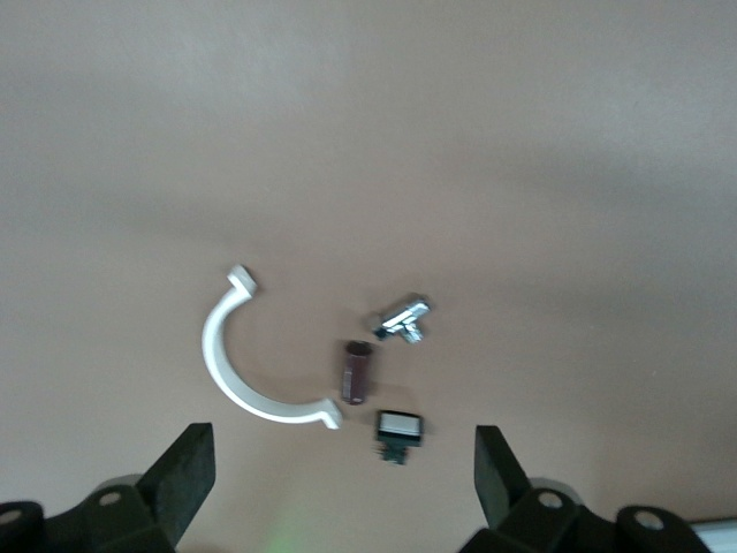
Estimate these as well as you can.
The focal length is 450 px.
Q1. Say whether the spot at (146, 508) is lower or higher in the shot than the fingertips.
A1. lower

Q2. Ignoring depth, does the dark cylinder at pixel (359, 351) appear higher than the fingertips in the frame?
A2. yes

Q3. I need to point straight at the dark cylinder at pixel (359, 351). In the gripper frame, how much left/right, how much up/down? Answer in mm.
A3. left by 3 mm / down by 34 mm

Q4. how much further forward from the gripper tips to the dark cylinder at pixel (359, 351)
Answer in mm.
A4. 283 mm

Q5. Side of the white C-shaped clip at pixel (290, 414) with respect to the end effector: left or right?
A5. left

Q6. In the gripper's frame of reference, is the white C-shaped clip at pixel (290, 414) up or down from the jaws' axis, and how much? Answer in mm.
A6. down by 110 mm

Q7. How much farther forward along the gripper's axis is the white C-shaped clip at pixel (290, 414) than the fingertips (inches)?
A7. 12.3 in

